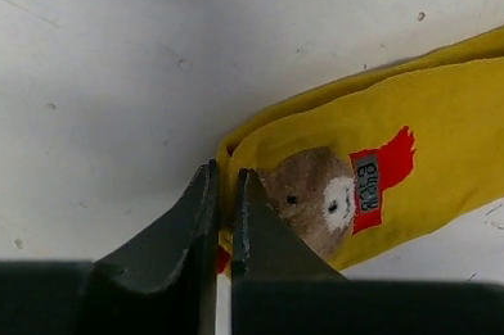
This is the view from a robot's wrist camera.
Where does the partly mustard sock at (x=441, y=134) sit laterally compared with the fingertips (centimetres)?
7.3 right
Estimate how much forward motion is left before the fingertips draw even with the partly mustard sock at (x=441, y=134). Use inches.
1.2
